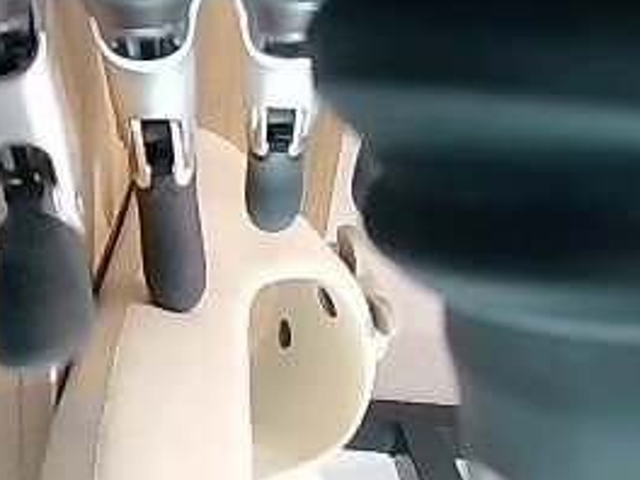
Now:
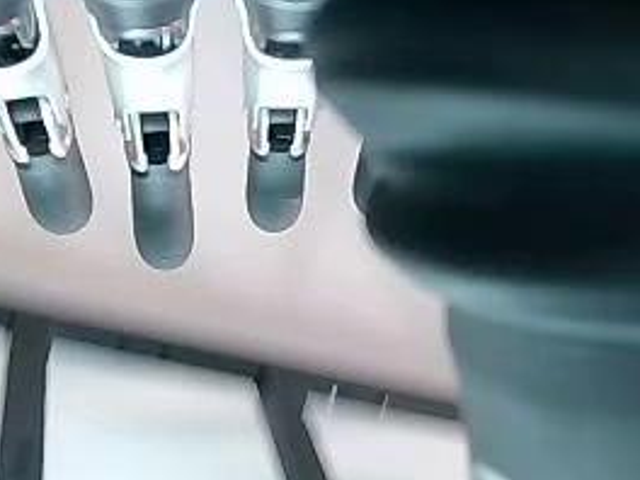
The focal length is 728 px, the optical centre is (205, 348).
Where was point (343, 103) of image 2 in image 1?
on the gripper
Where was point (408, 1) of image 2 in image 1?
on the gripper
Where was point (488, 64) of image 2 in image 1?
on the gripper
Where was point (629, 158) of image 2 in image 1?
on the gripper
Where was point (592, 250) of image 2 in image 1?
on the gripper
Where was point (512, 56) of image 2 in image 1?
on the gripper
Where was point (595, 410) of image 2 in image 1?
on the gripper
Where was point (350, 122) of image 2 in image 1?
on the gripper
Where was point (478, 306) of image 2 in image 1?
on the gripper
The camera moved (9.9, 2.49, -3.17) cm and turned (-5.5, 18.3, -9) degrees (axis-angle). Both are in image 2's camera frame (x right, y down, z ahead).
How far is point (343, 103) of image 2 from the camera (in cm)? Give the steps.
Same point in image 1: it moves with the camera, so can't triangulate
Depth ≈ 5.3 cm
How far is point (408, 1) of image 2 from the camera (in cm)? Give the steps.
Same point in image 1: it moves with the camera, so can't triangulate
Depth ≈ 4.5 cm
